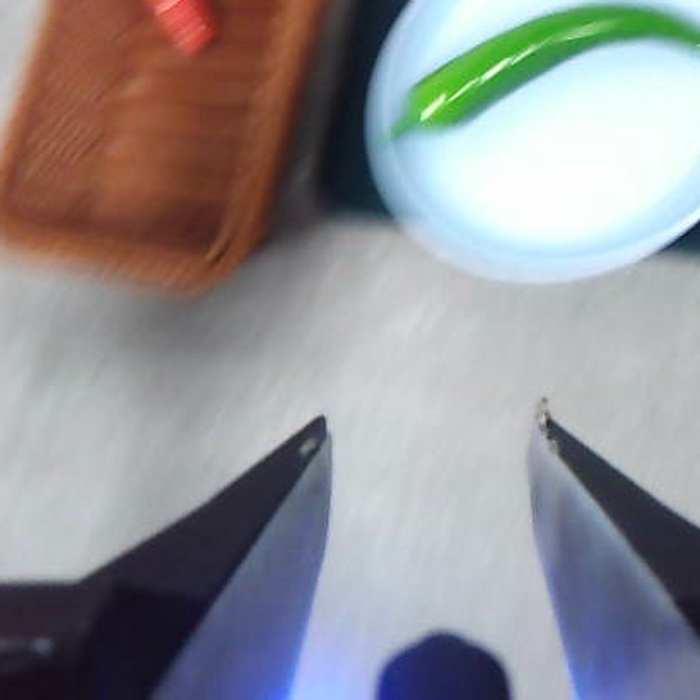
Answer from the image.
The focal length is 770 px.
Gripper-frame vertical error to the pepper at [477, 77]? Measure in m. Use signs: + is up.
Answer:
+0.030
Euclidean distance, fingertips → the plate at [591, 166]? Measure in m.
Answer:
0.293
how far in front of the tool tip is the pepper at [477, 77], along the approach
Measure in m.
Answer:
0.301
